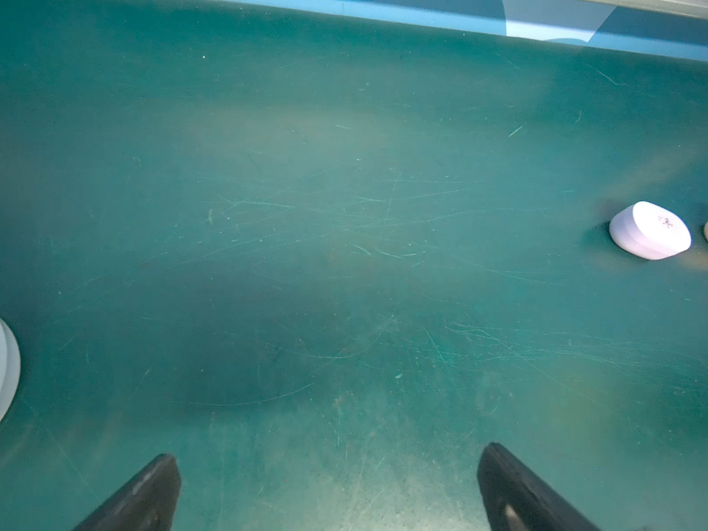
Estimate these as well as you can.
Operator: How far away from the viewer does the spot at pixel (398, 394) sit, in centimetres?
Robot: ~20.1 centimetres.
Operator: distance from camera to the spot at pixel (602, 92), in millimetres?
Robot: ~410 millimetres.
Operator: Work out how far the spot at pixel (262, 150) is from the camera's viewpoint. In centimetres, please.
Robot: ~24.8 centimetres.
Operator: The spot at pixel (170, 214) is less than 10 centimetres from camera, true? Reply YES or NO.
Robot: NO.
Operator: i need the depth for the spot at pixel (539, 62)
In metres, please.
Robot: ~0.402 metres.
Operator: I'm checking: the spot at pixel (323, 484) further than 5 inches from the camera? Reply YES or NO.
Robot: YES.
